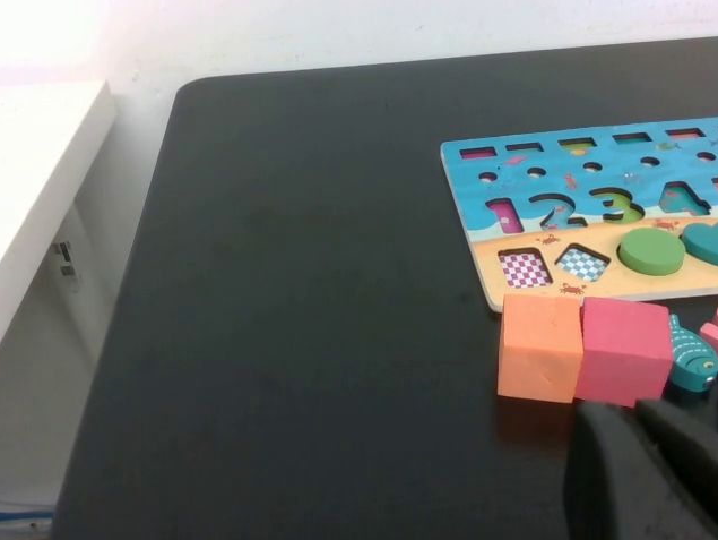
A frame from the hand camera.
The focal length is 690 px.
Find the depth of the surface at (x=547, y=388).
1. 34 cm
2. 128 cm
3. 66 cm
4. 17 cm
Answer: 1
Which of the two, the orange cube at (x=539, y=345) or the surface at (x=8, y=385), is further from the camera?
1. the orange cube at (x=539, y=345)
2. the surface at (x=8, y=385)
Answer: 2
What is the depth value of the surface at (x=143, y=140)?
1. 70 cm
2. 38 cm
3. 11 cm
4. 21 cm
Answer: 1
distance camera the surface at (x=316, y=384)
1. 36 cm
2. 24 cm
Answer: 1
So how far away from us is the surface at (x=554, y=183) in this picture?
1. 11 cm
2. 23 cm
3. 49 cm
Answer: 3
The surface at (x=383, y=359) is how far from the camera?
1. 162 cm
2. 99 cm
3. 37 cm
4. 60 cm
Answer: 3
